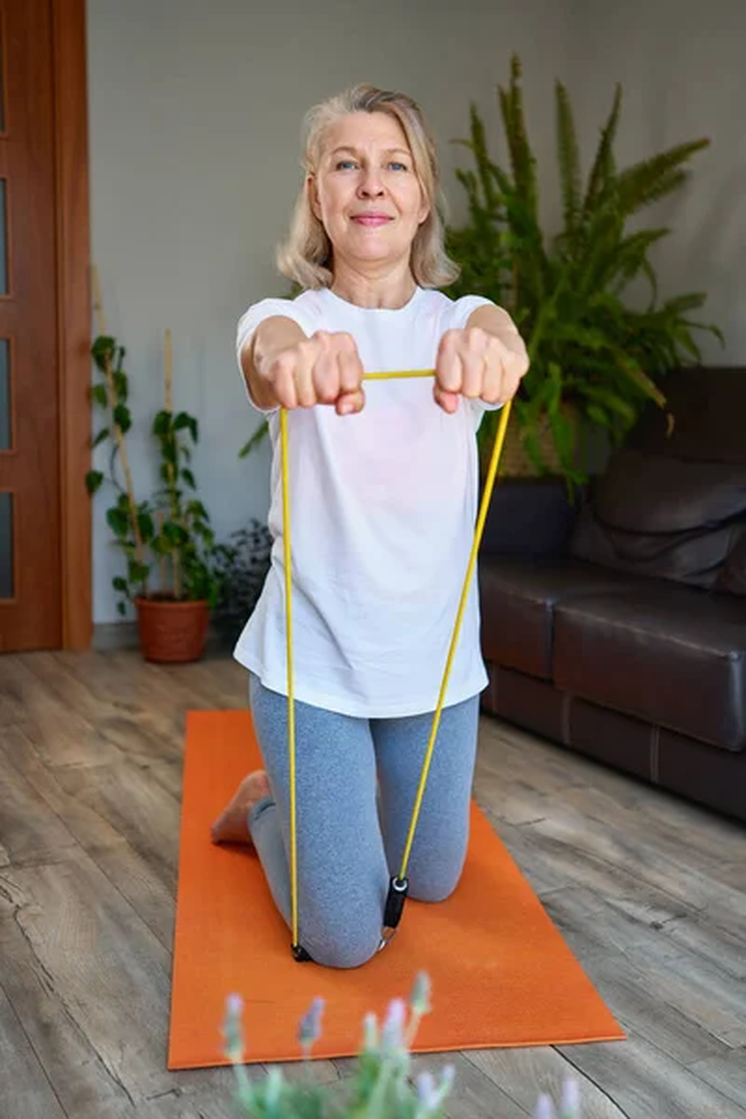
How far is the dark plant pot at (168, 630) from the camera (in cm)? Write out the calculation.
Edges: (138, 629), (208, 629)
Actual size ≈ 22.1 cm
Size in pixels = 208 - 138 = 70 px
Focal length ≈ 1230 px
Distance = focal length * actual size / size in pixels = 1230 * 22.1 / 70 = 388.3 cm
